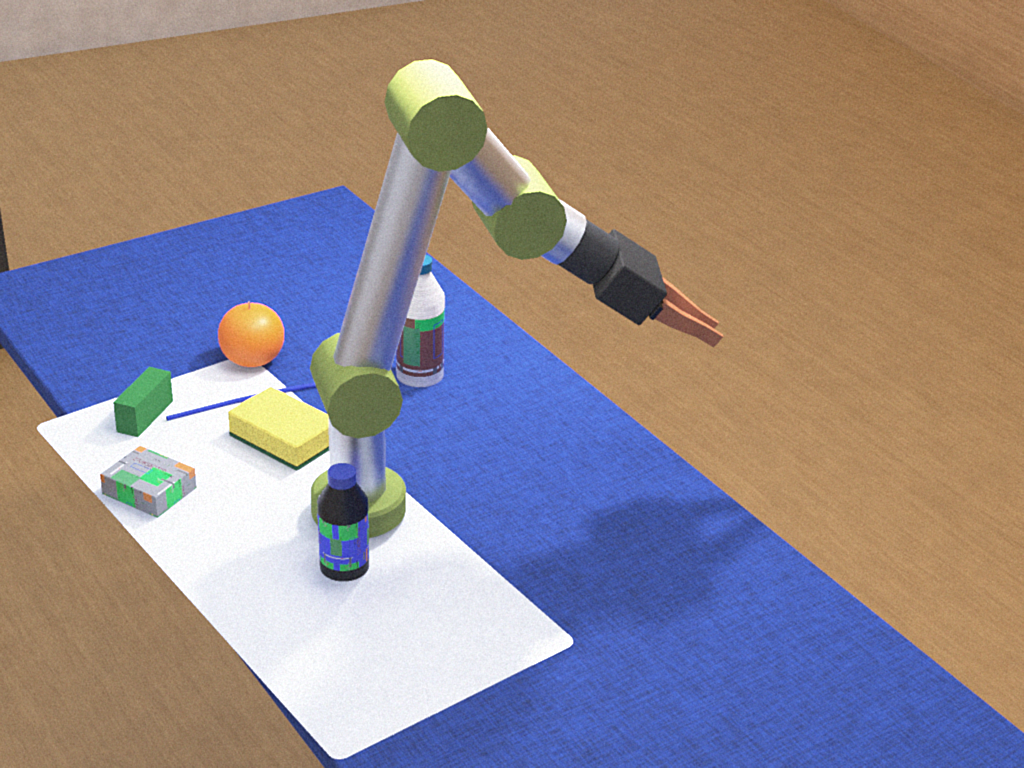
**Distance of the bottle seen at x=423, y=334 from the lens?
A: 1.12 meters B: 4.05 meters C: 2.13 meters**
C

**Distance of pixel x=790, y=620 from the lens?
A: 0.88 meters B: 1.82 meters C: 0.42 meters D: 0.20 meters**
B

**Distance of the sponge seen at x=281, y=428 from the lens?
A: 2.02 meters B: 1.16 meters**
A

**Distance of the block seen at x=143, y=402 from the lens?
A: 9.09 meters B: 0.98 meters C: 4.32 meters D: 2.05 meters**
D

**Distance of pixel x=748, y=193 from the lens?
A: 4.55 meters B: 8.49 meters C: 2.44 meters**
A

**Distance of pixel x=859, y=495 from the lens?
A: 3.44 meters B: 1.97 meters C: 1.13 meters D: 0.65 meters**
A

